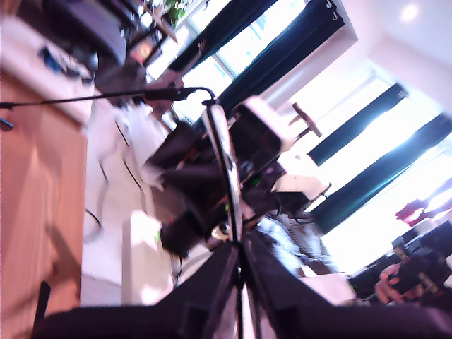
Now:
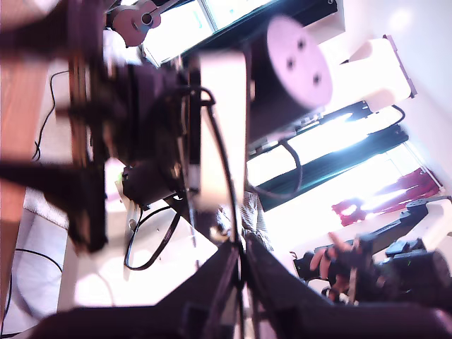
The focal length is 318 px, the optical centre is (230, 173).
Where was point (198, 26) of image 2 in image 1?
[221, 76]
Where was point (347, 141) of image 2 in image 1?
[392, 144]
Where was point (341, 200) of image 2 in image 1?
[404, 205]
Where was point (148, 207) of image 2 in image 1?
[186, 254]
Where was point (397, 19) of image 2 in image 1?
[407, 14]
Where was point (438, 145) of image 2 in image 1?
out of view
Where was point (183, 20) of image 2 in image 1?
[204, 75]
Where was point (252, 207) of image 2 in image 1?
[310, 233]
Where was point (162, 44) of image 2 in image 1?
[190, 102]
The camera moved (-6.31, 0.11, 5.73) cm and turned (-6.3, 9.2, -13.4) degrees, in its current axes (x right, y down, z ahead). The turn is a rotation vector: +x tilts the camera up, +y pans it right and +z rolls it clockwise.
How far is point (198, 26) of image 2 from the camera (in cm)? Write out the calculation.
Same point in image 1: (221, 76)
Lens distortion: small
Corrected for the turn = (221, 76) rotated by (6.3, -9.2, 13.4) degrees = (197, 30)
Shift in y = 30 - 26 = 4 px, too small to triangulate
Depth by eye ≈ 394.1 cm
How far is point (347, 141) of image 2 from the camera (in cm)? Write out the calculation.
Same point in image 1: (392, 144)
Lens distortion: small
Corrected for the turn = (392, 144) rotated by (6.3, -9.2, 13.4) degrees = (340, 142)
Shift in x = 340 - 347 = -7 px, too small to triangulate
Depth by eye ≈ 340.4 cm
